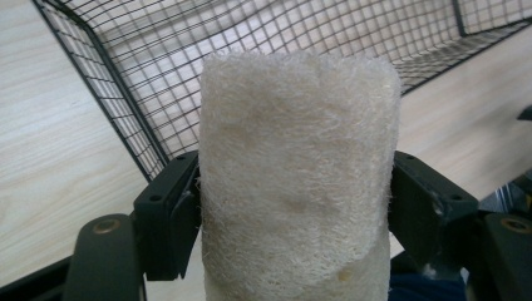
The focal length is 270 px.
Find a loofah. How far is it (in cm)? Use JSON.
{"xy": [297, 176], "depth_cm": 7.1}
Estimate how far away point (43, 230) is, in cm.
22.5
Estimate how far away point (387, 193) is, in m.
0.082
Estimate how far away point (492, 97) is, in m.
0.348
